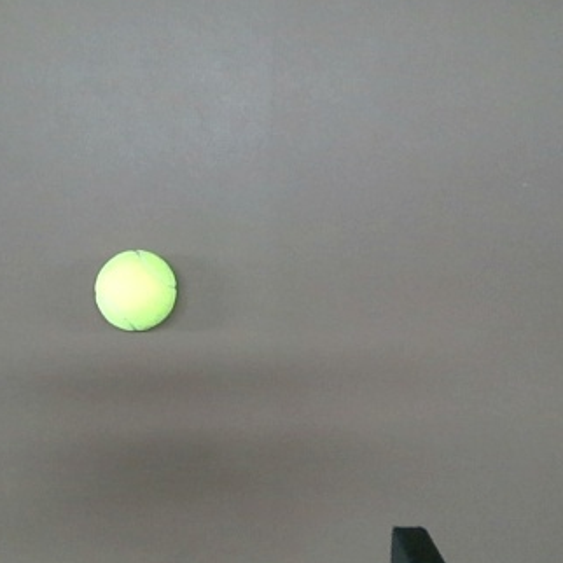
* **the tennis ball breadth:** 65 millimetres.
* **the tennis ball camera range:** 540 millimetres.
